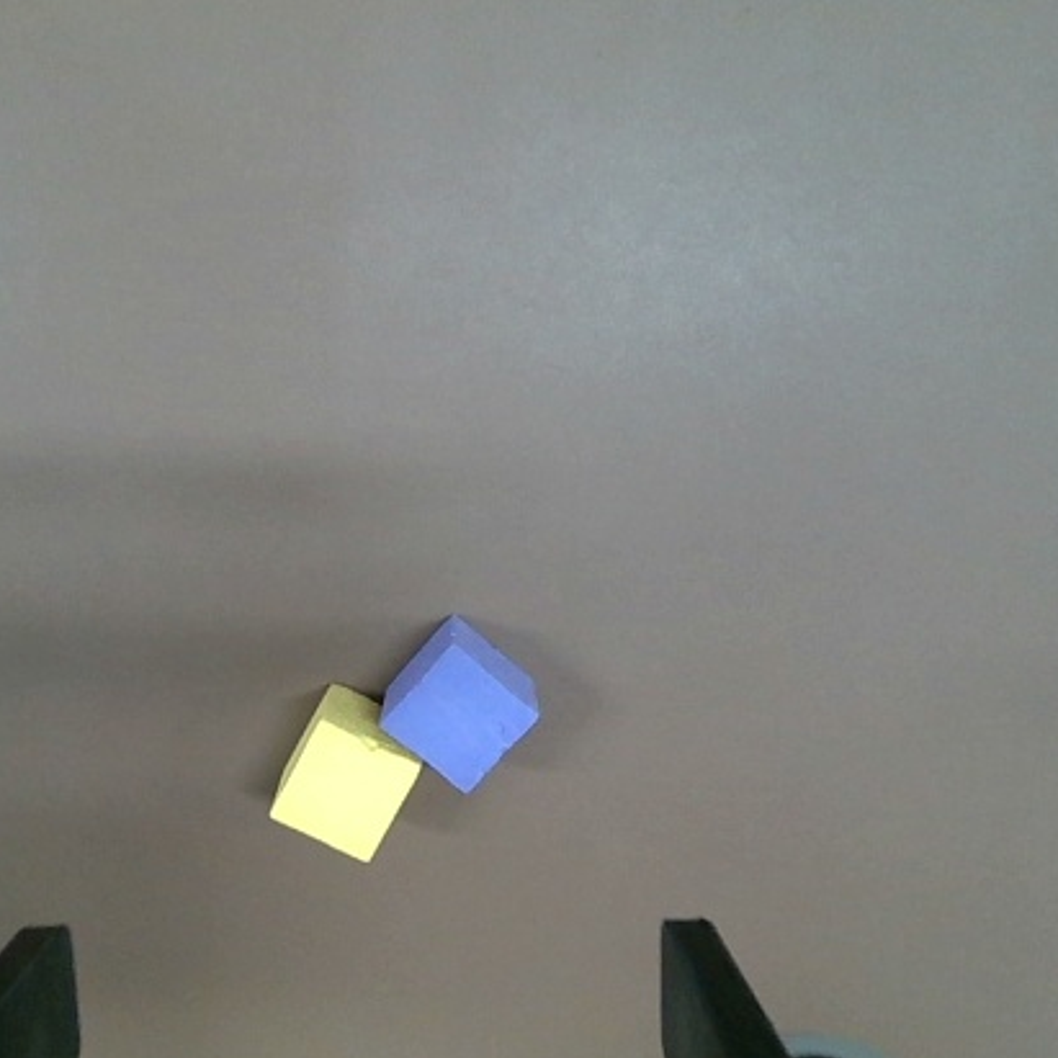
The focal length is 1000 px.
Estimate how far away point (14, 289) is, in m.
0.520
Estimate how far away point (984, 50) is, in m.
0.483
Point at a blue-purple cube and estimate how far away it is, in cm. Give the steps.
Location: (462, 706)
Edge pixels: (409, 662), (509, 748)
Size in the image = sqrt((509 - 409)^2 + (748 - 662)^2) = 132 px
Real size ≈ 6.8 cm
Depth = focal length * real size / size in the image = 1000 * 6.8 / 132 = 51.5 cm
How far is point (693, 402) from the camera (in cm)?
52.5
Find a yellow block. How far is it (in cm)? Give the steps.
Location: (346, 778)
Edge pixels: (318, 838), (377, 719)
Size in the image = sqrt((377 - 318)^2 + (838 - 719)^2) = 133 px
Real size ≈ 6.9 cm
Depth = focal length * real size / size in the image = 1000 * 6.9 / 133 = 51.9 cm
